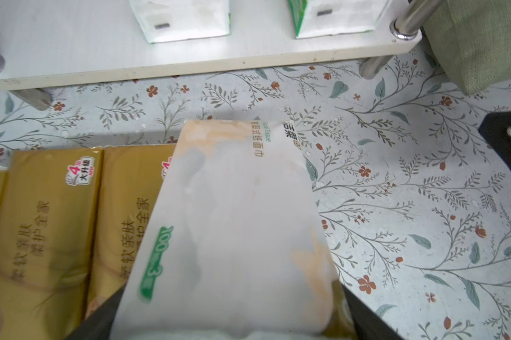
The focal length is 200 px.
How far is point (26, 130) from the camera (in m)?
0.27
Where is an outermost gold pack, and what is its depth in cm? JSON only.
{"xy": [27, 311], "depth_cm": 14.7}
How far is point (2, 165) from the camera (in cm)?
25.2
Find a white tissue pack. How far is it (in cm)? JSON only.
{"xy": [172, 17], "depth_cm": 20.1}
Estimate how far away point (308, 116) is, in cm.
27.4
